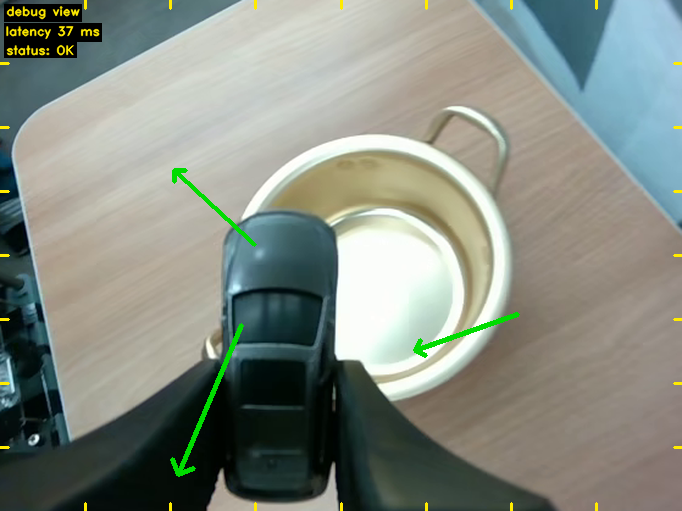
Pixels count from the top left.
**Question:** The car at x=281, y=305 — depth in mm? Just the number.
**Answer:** 102

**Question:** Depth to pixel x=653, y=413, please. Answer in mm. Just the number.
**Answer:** 285

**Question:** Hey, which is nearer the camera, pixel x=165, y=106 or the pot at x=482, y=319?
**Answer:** pot at x=482, y=319

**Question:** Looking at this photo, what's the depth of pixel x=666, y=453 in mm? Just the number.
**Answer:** 277

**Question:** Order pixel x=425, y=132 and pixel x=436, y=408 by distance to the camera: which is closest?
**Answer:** pixel x=436, y=408

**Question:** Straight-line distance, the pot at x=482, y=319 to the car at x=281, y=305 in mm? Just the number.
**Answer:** 177

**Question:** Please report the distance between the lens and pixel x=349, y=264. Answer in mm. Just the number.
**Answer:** 349

